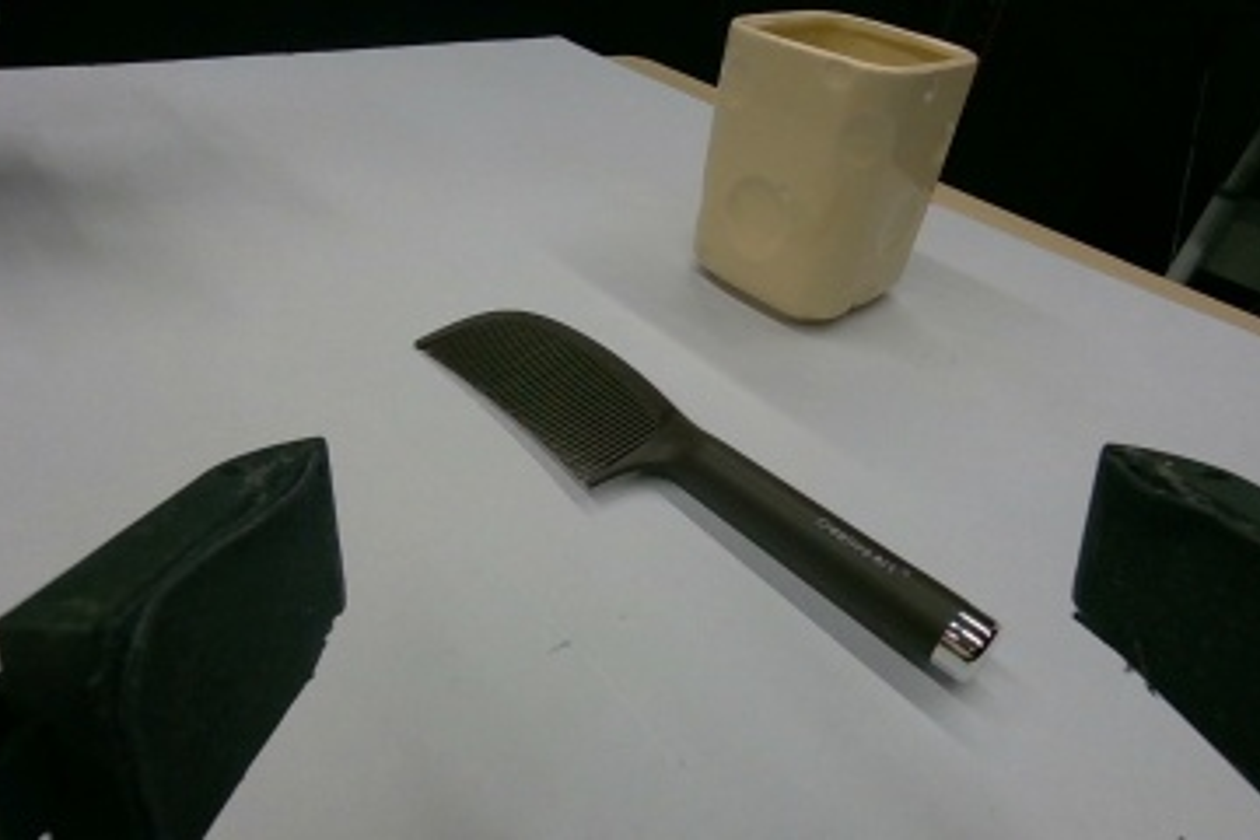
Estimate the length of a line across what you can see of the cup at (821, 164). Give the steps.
Physical size ≈ 9.6 cm
Edges: (716, 129), (928, 200)
Size in the image = √((928 - 716)² + (200 - 129)²) = 224 px
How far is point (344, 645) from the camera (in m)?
0.19
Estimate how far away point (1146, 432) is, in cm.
30.0
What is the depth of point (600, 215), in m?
0.41
